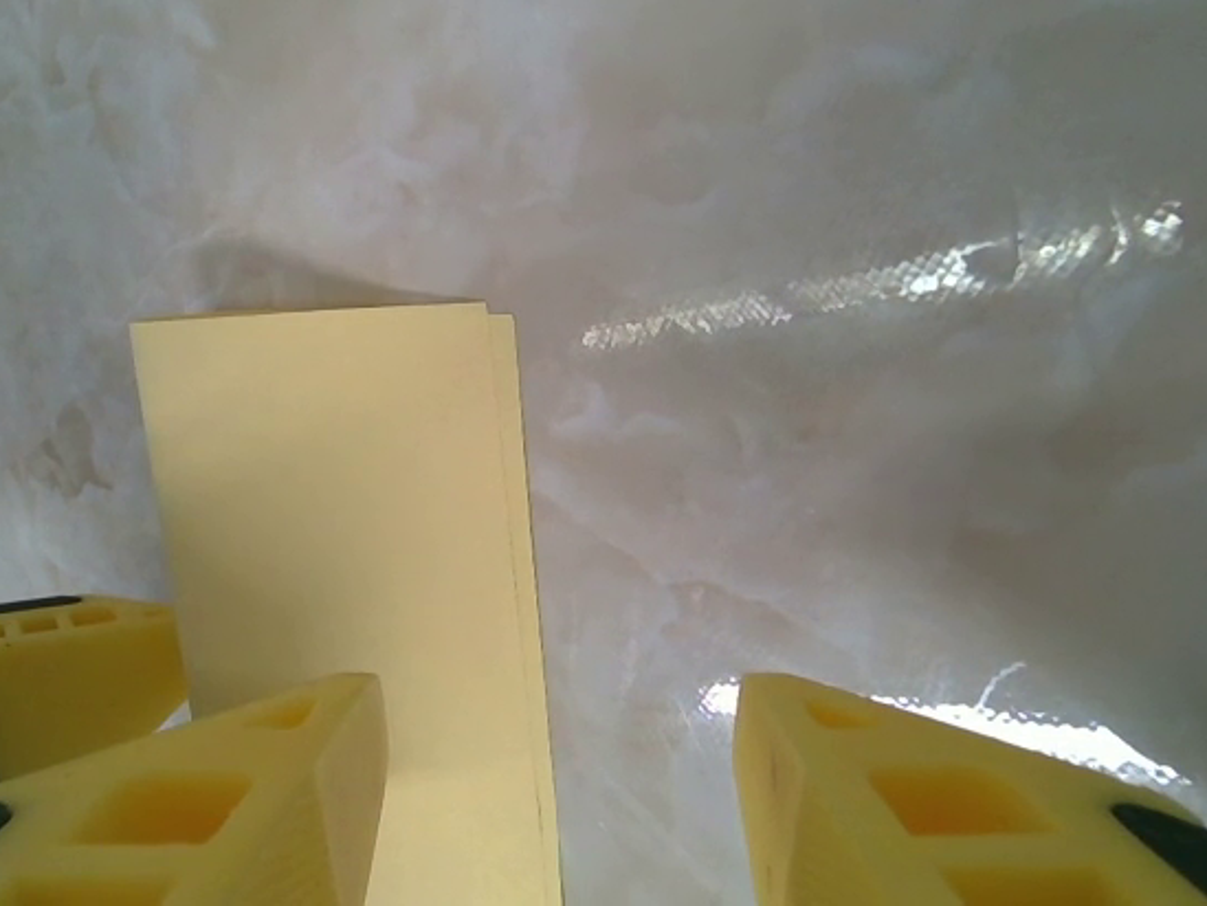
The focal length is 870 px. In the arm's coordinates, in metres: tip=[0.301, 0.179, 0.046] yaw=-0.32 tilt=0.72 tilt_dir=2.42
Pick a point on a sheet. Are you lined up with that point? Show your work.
Sheet: at (337, 489)
Going straight down, the gripper lands at: (734, 592)
Offset right in the picture ≈ -0.071 m
Offset up in the picture ≈ 0.006 m
Picture right, in the arm's axes = (cos(yaw), sin(yaw)) = (cos(-0.32), sin(-0.32)) = (0.949, -0.315)
Picture up, in the arm's axes = (-sin(yaw), cos(yaw)) = (0.315, 0.949)
Move = offset right * picture right + offset up * picture up = -0.071 * (0.949, -0.315) + 0.006 * (0.315, 0.949) = (-0.065, 0.028) m
New position = tip + move = (0.301, 0.179) + (-0.065, 0.028) = (0.236, 0.207) m
Distance to move = sqrt((-0.065)^2 + 0.028^2) = 0.071 m
Lined up (within 0.02 m)? 0.071 >= 0.02, so no
